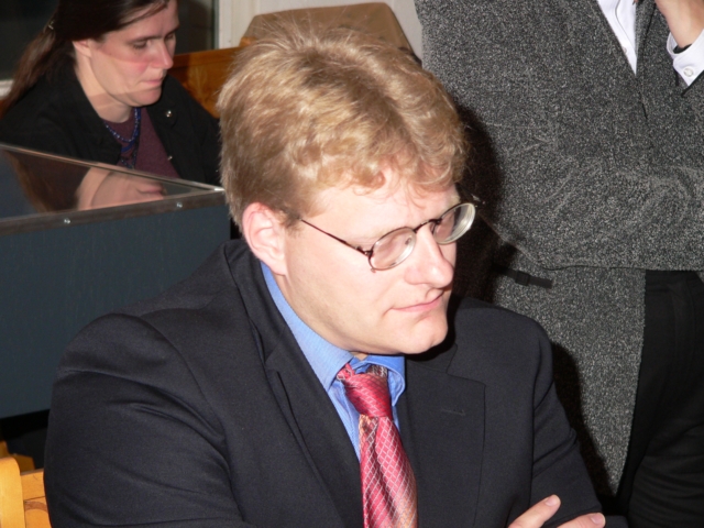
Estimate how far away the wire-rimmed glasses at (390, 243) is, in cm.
241.3
